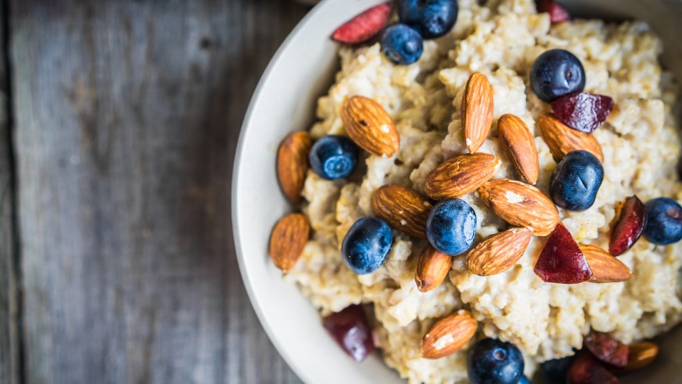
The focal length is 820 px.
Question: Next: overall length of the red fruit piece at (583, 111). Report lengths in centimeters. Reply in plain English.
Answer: End to end, the red fruit piece at (583, 111) spans about 1.7 cm.

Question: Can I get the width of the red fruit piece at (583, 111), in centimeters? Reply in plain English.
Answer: The true width of the red fruit piece at (583, 111) is 1.1 cm.

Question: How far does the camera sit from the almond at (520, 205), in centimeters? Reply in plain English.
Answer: The camera depth at the almond at (520, 205) is 22.4 cm.

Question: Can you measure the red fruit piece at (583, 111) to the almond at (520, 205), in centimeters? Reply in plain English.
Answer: The red fruit piece at (583, 111) and the almond at (520, 205) are 3.5 cm apart.

